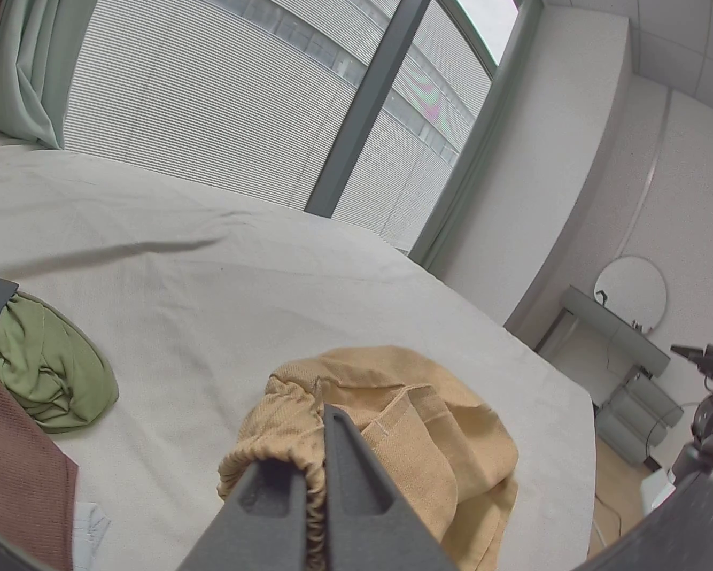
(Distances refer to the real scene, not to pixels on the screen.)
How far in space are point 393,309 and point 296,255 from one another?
29.0 cm

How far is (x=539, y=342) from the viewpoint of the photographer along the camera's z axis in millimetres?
2284

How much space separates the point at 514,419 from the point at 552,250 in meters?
1.735

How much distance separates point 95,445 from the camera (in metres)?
0.141

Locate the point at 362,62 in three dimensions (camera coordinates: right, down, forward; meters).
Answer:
(0.073, -1.187, 1.228)

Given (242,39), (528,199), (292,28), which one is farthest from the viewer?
(528,199)

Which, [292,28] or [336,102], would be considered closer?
[292,28]

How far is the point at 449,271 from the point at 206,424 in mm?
2167

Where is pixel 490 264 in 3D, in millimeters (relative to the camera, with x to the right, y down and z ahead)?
(1001, -141, 1995)

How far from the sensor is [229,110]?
957mm

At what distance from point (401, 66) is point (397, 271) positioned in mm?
1137

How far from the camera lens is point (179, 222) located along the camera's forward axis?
537mm

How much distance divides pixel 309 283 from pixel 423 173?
1.589 meters

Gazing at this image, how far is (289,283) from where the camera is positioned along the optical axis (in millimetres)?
557

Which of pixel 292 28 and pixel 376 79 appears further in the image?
pixel 376 79

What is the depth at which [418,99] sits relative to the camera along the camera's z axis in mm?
1500

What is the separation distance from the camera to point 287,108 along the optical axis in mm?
1125

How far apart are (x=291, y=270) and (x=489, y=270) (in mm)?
1793

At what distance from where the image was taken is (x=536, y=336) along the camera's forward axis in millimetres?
2299

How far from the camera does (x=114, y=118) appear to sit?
2.177 feet

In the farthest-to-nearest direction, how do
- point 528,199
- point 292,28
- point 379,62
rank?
point 528,199, point 379,62, point 292,28

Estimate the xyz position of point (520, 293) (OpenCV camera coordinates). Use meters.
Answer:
(1.169, 0.070, 1.864)

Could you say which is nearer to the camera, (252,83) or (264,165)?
(252,83)
